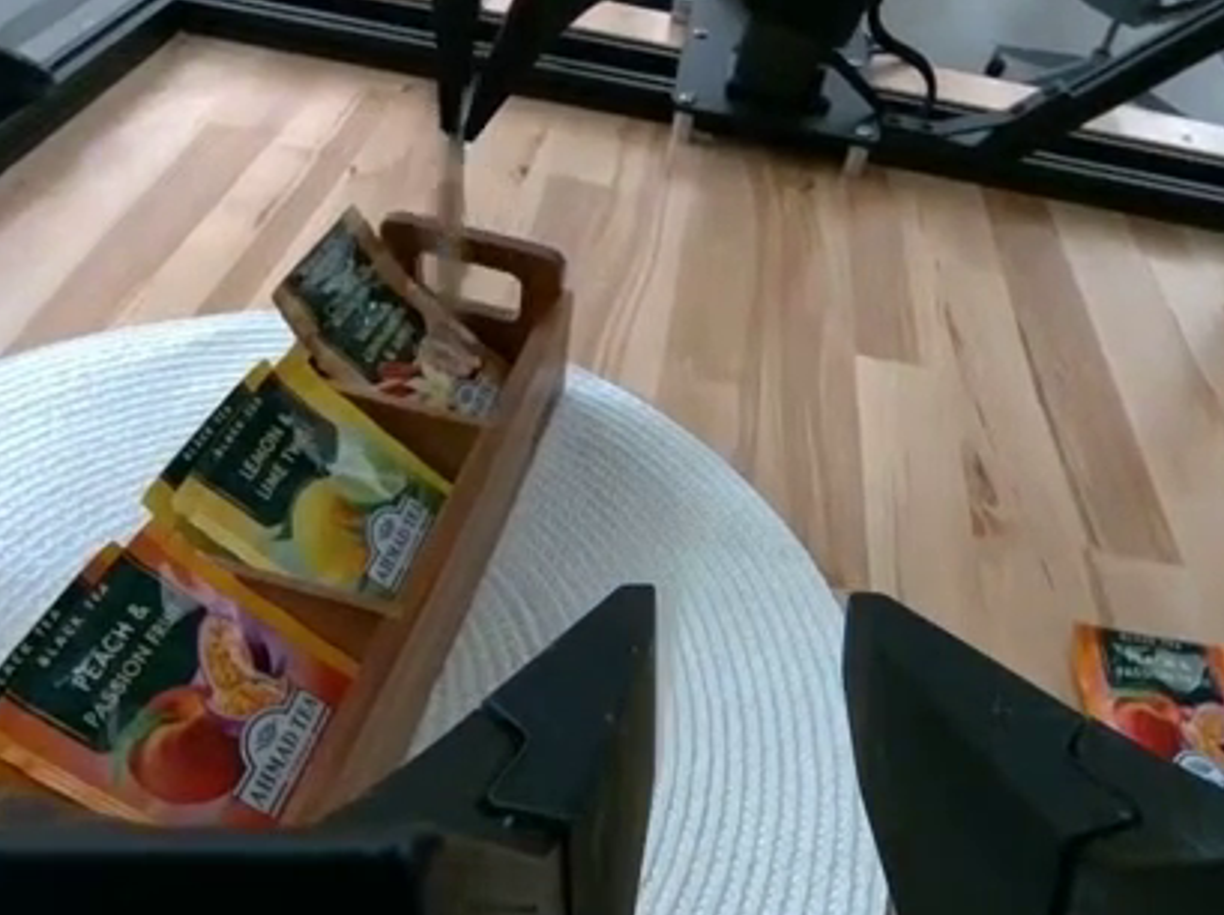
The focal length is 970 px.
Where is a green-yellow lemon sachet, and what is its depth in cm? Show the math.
Pixel: (306, 491)
Opposite edges: (225, 428), (421, 549)
Apparent size = √((421 - 225)² + (549 - 428)²) = 230 px
True size ≈ 6.5 cm
Depth = focal length × true size / apparent size = 970 × 6.5 / 230 = 27.4 cm
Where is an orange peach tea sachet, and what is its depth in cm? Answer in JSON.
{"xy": [1165, 689], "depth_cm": 33.5}
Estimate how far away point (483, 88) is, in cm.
29.2
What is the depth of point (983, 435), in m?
0.428
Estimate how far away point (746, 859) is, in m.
0.272
